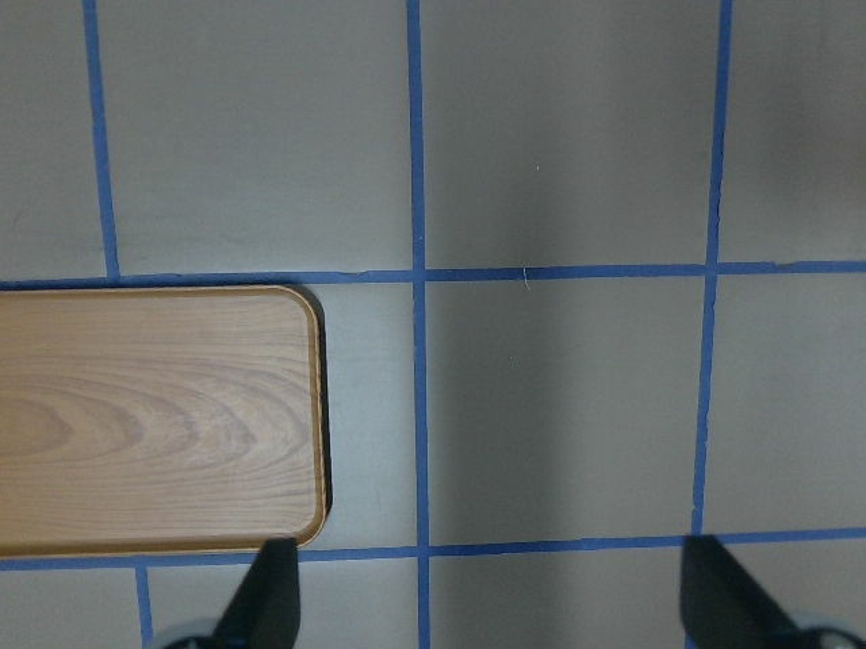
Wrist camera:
Estimate how far the wooden tray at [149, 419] sits to the left or right of the gripper tips. Use metres. Answer: left by 0.250 m
How much approach distance remains between the fingertips and the wooden tray (metres)? Answer: 0.352 m
